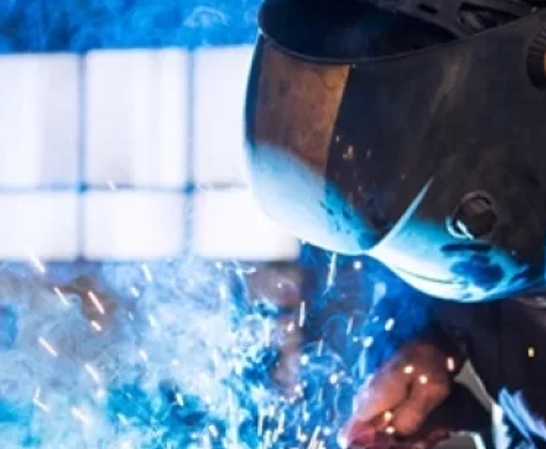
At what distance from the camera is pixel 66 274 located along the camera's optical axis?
6.05 metres

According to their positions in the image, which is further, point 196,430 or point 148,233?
point 148,233

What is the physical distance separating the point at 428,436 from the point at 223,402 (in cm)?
34

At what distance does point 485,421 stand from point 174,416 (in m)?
0.51

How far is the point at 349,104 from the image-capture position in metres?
1.10

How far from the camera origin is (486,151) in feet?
3.67

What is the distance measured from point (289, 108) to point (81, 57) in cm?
514

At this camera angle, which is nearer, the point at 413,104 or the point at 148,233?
the point at 413,104

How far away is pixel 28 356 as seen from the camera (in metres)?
2.76

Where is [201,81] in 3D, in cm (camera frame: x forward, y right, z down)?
(562, -37, -75)

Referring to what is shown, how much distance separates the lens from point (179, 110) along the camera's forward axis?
566 centimetres

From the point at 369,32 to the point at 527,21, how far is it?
0.16m

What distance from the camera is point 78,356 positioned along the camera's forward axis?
2.41 metres

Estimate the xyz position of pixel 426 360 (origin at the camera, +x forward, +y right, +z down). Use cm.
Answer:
(171, 23, 20)

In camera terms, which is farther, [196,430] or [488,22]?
[196,430]

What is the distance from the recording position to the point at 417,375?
1698 mm

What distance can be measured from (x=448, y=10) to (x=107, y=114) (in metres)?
4.87

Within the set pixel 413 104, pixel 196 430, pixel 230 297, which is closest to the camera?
pixel 413 104

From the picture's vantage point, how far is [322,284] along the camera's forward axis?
2534mm

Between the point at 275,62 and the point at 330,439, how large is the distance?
0.96m

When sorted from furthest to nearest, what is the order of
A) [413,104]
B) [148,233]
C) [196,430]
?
1. [148,233]
2. [196,430]
3. [413,104]

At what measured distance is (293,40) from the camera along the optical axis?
1191mm

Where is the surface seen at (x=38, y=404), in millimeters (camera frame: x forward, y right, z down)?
(2135, -460, 354)
